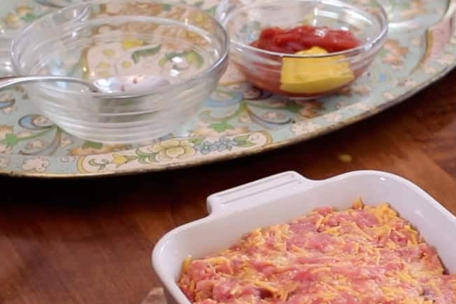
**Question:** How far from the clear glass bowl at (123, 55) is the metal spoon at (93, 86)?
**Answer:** 58 mm

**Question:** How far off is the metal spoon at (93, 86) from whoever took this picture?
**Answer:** 756 mm

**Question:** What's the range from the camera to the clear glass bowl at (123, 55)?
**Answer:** 808 mm

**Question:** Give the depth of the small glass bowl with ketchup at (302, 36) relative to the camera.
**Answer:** 791 mm

